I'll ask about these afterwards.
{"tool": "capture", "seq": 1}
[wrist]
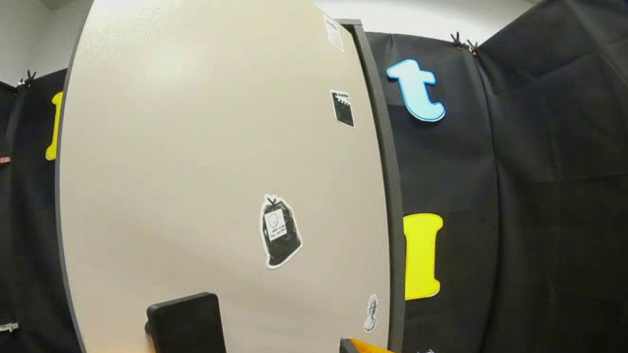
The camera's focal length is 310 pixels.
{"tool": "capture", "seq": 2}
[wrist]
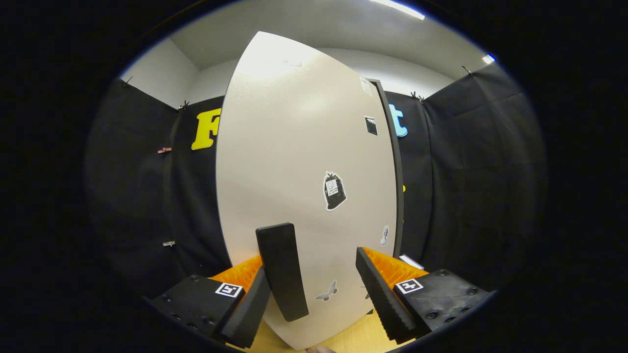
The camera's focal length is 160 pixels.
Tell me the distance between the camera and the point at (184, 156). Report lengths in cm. 76.2
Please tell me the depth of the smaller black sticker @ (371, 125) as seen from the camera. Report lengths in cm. 28.7
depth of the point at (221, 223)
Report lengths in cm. 11.0
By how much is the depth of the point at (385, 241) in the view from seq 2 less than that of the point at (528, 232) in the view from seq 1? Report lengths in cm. 54.6
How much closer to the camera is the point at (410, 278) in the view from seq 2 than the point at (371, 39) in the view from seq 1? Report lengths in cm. 97.1
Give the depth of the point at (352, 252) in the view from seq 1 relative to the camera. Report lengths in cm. 28.2
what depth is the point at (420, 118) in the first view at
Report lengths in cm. 98.6
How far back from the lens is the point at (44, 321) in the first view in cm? 64.2
